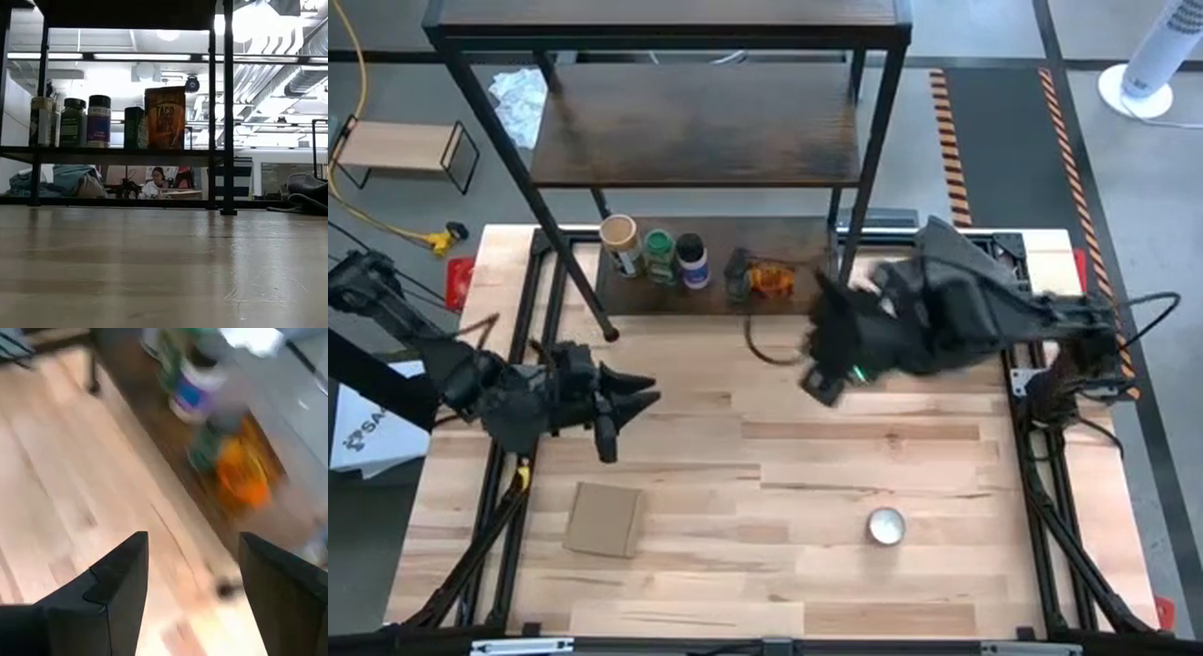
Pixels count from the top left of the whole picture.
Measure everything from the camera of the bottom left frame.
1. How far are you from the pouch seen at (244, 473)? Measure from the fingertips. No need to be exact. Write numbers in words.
Twenty-three centimetres
